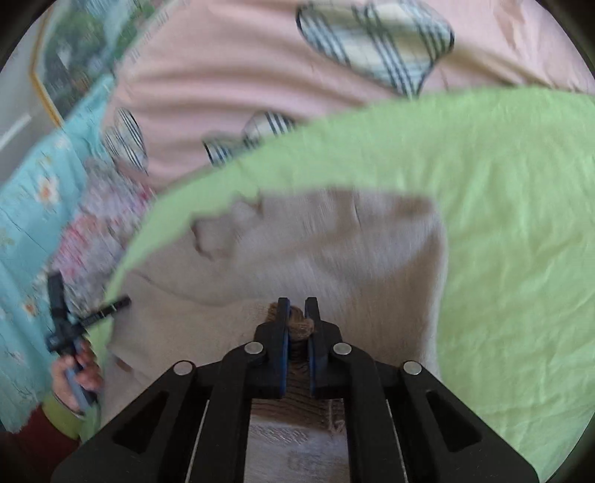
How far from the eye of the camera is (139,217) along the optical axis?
54.8 centimetres

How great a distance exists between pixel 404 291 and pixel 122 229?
67.5 cm

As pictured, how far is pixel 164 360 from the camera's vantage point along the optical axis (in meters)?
0.187

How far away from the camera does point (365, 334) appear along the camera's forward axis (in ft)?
0.466

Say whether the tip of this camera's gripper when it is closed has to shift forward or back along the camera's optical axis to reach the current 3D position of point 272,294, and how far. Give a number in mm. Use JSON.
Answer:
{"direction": "forward", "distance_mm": 71}

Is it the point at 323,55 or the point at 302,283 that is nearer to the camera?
the point at 302,283

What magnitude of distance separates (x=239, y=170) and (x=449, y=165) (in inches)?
12.65

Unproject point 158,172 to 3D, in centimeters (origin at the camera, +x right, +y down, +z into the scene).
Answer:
(-34.2, -18.0, 47.7)

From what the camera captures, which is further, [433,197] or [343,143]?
[343,143]

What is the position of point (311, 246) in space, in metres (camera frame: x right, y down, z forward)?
(0.015, 0.003, 0.212)

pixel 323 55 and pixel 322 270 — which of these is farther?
pixel 323 55

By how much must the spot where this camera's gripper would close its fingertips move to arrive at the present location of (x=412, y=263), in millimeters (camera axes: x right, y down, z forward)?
(89, -22, 30)

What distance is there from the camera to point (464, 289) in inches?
5.33

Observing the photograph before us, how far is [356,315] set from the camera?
160mm

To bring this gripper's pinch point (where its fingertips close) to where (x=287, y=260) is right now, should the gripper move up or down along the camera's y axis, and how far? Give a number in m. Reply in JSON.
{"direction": "up", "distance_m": 0.022}

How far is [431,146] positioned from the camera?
8.27 inches

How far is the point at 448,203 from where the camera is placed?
0.175 metres

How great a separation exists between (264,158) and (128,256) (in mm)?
439

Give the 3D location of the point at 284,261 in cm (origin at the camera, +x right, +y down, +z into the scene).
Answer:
(-1.0, 1.6, 21.0)

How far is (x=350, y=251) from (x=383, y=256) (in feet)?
0.094

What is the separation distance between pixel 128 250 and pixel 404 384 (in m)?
0.667

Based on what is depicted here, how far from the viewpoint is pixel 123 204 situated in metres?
0.519

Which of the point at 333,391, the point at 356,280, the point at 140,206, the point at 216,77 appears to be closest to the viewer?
the point at 333,391

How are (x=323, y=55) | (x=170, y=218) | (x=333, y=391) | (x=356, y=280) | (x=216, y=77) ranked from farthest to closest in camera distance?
(x=170, y=218) > (x=216, y=77) > (x=323, y=55) > (x=356, y=280) > (x=333, y=391)

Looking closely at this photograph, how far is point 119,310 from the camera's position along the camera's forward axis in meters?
0.298

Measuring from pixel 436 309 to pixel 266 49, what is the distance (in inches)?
14.38

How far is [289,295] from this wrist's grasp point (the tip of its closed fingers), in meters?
0.064
